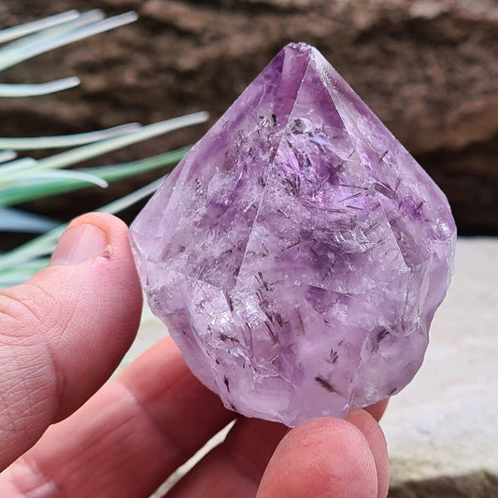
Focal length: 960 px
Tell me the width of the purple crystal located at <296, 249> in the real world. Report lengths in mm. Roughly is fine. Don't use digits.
fifty-six millimetres
